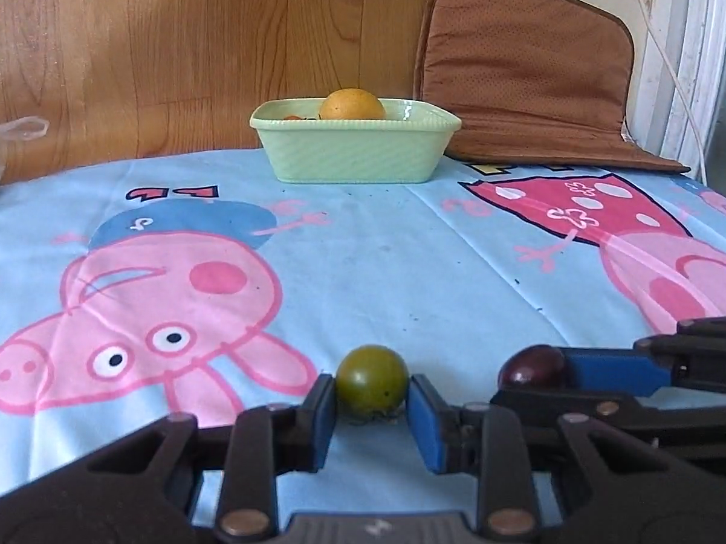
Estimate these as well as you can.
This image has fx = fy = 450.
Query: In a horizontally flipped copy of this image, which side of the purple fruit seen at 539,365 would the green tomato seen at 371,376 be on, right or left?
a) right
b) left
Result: a
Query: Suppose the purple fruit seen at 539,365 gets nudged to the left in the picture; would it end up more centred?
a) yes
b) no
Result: a
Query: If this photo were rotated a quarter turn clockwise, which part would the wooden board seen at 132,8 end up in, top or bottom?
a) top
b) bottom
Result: a
